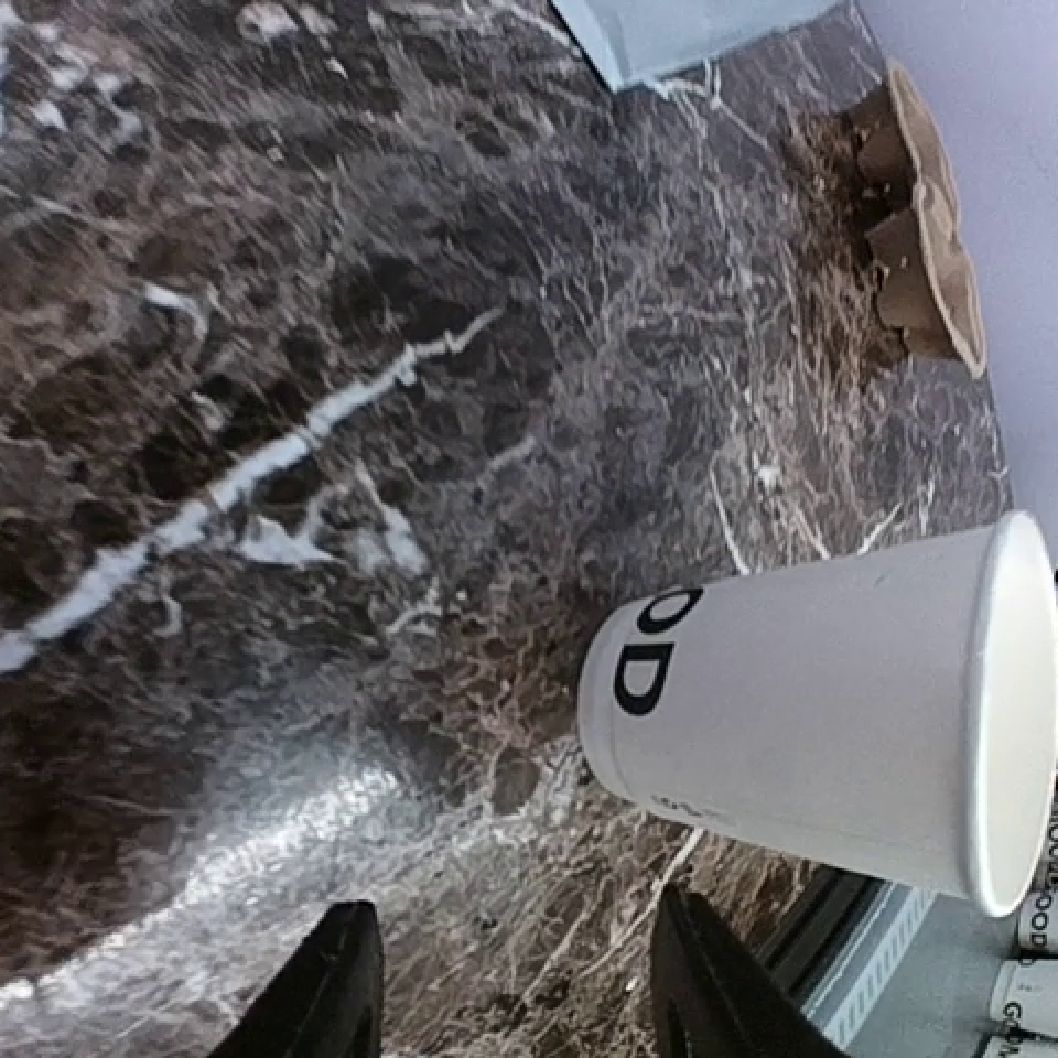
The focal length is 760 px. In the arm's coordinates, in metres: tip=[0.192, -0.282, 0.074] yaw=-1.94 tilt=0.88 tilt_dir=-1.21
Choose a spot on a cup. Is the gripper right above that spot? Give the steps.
Cup: at (851, 715)
Going straight down, the gripper lands at: (296, 829)
Offset right in the image ≈ 0.069 m
Offset up in the image ≈ 0.022 m
Image right, in the arm's axes = (cos(yaw), sin(yaw)) = (cos(-1.94), sin(-1.94)) = (-0.361, -0.933)
Image up, in the arm's axes = (-sin(yaw), cos(yaw)) = (0.933, -0.361)
Move = offset right × image right + offset up × image up = 0.069 × (-0.361, -0.933) + 0.022 × (0.933, -0.361) = (-0.004, -0.072) m
New position = tip + move = (0.192, -0.282) + (-0.004, -0.072) = (0.188, -0.354) m
Length of the move = √((-0.004)² + (-0.072)²) = 0.072 m
Lined up (within 0.02 m)? 0.072 ≥ 0.02, so no
